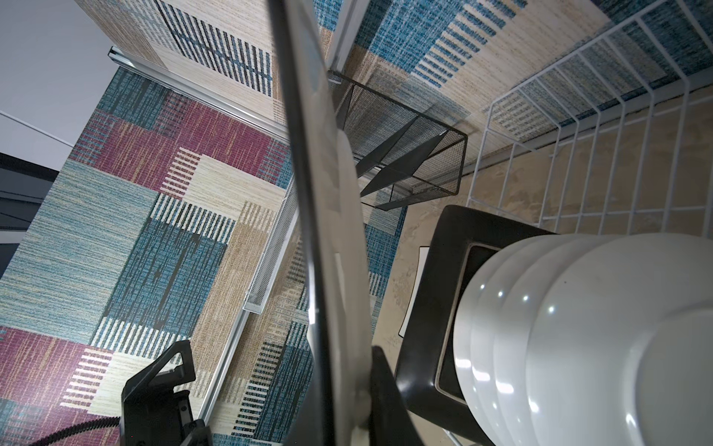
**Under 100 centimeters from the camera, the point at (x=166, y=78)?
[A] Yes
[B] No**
A

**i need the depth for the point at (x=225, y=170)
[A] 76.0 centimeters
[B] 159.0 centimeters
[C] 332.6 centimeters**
A

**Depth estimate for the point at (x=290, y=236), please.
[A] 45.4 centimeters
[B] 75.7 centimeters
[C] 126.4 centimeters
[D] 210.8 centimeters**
B

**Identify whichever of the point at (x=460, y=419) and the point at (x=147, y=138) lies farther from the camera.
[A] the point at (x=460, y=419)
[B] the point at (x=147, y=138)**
B

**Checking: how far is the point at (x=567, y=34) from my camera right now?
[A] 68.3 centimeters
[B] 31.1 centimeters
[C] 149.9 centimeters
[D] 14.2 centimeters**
B

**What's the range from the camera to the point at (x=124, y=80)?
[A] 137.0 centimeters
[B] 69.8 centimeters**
B

